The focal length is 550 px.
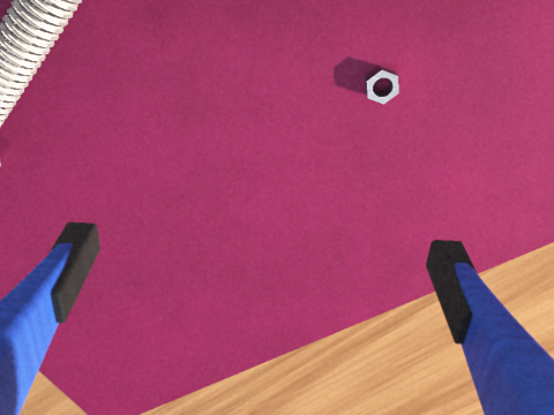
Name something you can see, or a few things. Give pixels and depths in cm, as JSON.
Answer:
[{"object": "nut", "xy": [388, 91], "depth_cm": 23.4}]

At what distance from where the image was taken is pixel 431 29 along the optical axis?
22.5 centimetres

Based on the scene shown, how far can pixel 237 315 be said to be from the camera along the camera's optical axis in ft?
0.986

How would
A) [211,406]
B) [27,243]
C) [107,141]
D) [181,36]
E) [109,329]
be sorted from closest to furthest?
1. [181,36]
2. [107,141]
3. [27,243]
4. [109,329]
5. [211,406]

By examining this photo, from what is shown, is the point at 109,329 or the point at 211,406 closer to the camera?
the point at 109,329

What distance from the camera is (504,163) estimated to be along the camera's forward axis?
0.257 m

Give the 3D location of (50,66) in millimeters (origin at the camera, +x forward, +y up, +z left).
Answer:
(228, 60, 96)

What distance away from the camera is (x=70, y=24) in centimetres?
22.0

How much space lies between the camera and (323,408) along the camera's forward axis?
34.1cm

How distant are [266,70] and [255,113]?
1.9cm

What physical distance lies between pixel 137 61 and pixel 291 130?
0.072m

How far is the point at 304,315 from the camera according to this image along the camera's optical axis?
301 millimetres

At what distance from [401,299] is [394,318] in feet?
0.048

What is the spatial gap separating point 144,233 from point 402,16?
154 mm

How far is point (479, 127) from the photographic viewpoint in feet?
0.813

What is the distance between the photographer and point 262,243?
0.277 meters

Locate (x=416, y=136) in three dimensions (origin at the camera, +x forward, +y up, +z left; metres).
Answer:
(0.249, 0.032, -0.062)

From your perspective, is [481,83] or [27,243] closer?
[481,83]
